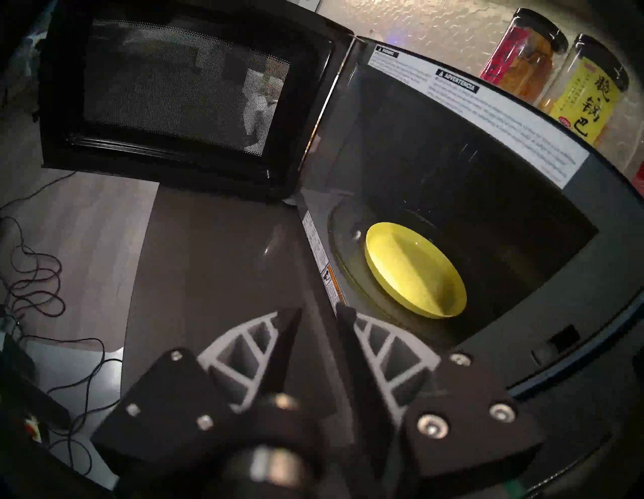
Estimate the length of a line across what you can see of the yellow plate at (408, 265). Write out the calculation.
True size ≈ 18.0 cm
Opposite edges: (367, 231), (460, 312)
Size in pixels = sqrt((460 - 367)^2 + (312 - 231)^2) = 123 px
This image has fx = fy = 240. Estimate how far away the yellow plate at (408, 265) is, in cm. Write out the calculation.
Distance = focal length * true size / size in pixels = 240 * 18.0 / 123 = 35.1 cm
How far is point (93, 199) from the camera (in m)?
1.280
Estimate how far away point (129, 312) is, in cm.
23.2
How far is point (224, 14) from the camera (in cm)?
24.4
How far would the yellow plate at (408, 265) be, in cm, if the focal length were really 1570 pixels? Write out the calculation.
Distance = focal length * true size / size in pixels = 1570 * 18.0 / 123 = 229.8 cm
